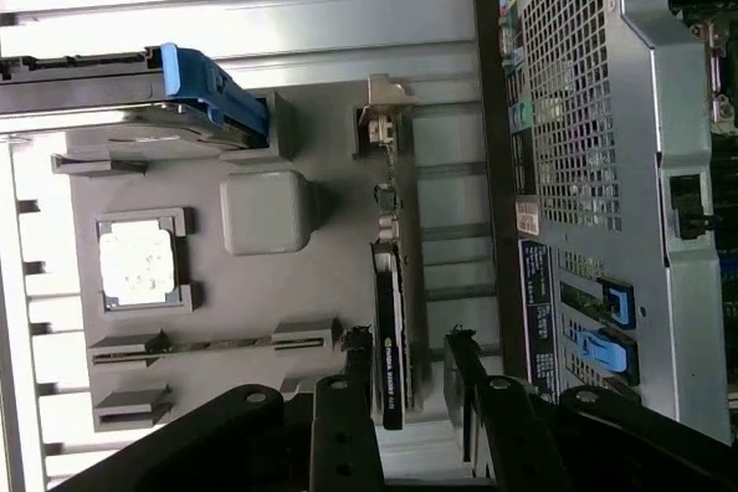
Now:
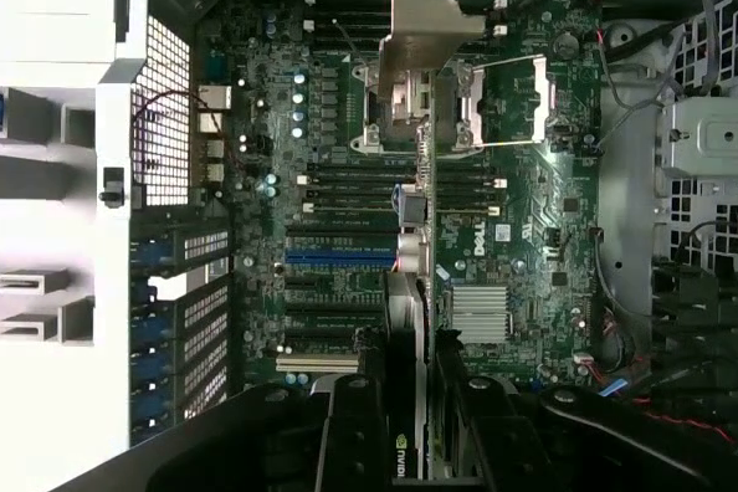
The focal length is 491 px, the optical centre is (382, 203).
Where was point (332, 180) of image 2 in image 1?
hidden
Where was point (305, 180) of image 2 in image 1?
hidden
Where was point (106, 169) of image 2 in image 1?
[672, 179]
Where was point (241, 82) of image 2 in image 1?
hidden
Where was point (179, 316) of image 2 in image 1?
hidden
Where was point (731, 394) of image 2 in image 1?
out of view
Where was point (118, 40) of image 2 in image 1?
out of view
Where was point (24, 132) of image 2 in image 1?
[285, 146]
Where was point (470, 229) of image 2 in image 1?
out of view
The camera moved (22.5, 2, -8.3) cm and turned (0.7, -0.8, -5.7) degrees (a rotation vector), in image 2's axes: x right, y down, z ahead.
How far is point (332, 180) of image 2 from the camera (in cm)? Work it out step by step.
Match in image 1: hidden, so can't triangulate
Depth ≈ 37.9 cm
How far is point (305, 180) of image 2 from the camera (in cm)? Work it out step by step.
Match in image 1: hidden, so can't triangulate
Depth ≈ 36.3 cm
